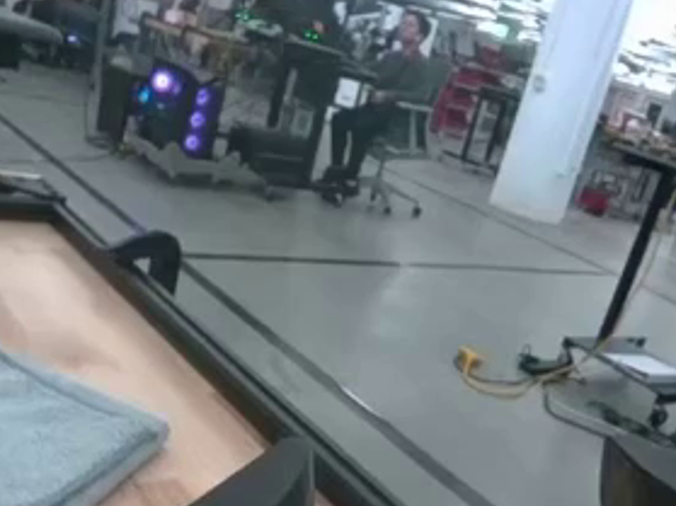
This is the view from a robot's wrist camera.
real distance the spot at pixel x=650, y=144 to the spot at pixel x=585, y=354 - 95.0 centimeters
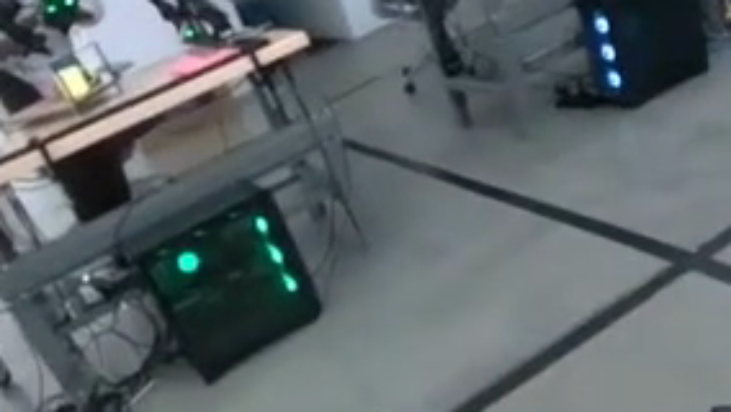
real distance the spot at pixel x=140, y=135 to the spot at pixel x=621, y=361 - 177.4 centimeters
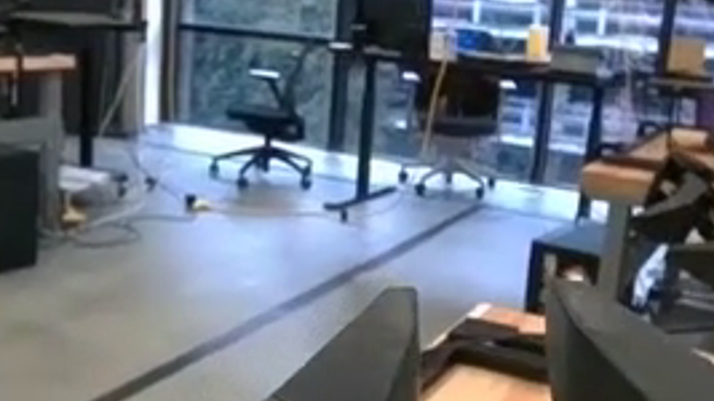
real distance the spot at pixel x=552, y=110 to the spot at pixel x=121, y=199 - 248.7 centimeters
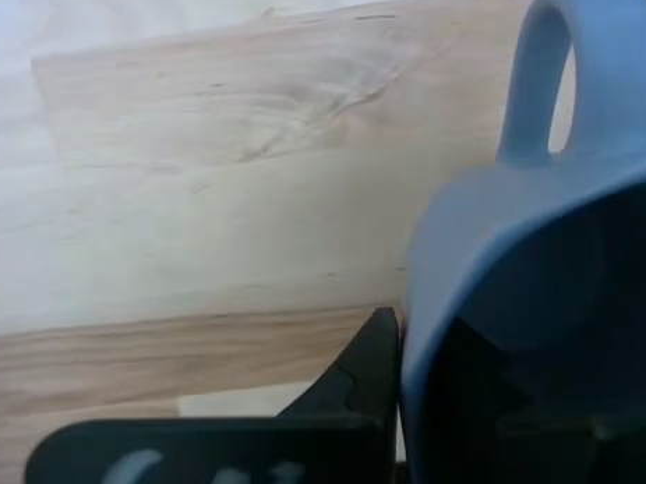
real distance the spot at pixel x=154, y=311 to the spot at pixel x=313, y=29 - 11.8 centimeters
